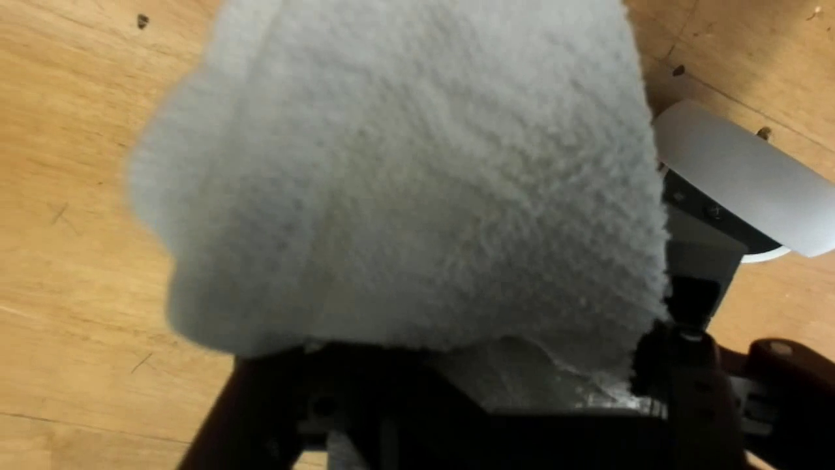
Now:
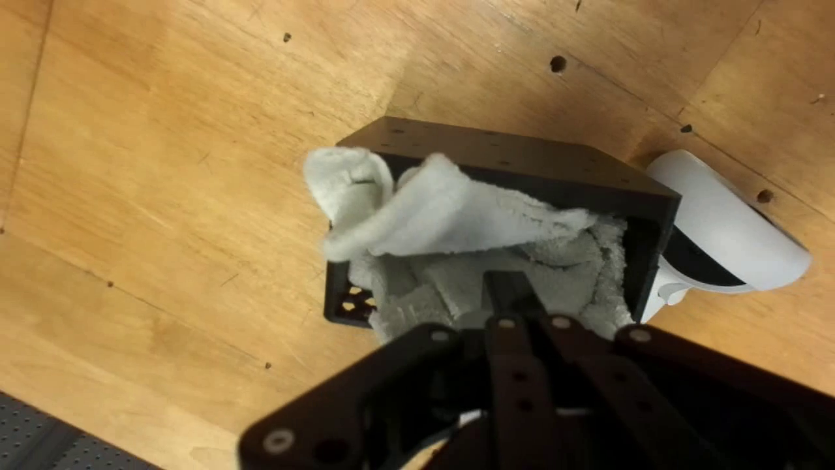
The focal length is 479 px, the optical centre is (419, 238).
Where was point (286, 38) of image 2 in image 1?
[141, 22]
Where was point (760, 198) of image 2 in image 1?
[760, 137]
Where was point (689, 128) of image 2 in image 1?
[681, 69]
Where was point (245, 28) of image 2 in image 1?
[73, 16]
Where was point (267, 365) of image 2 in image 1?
hidden
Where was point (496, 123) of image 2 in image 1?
hidden
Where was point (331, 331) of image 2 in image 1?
hidden
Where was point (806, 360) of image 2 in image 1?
[806, 296]
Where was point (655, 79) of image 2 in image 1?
[641, 15]
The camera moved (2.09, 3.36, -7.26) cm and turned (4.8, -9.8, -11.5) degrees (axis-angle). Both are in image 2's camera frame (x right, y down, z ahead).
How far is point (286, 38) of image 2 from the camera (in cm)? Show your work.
In image 1: (141, 22)
Lens distortion: small
Without the rotation = (141, 22) rotated by (-4.8, 9.8, 11.5) degrees = (287, 44)
Disparity in y = 44 − 38 = 6 px, too small to triangulate
Estimated depth ≈ 29.7 cm
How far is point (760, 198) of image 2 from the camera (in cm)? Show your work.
In image 1: (760, 137)
Lens distortion: small
Without the rotation = (760, 137) rotated by (-4.8, 9.8, 11.5) degrees = (910, 254)
Disparity in x = 910 − 760 = 150 px
Pixels from centre = 910 − 419 = 491 px
Depth = (focal length × move right − pixels from centre × move ahead) ÷ disparity = (479 × 2.09 − 491 × (-7.26)) ÷ 150 = (1001.11 − (-3564.66)) ÷ 150 = 4565.77 ÷ 150 = 30.4 cm
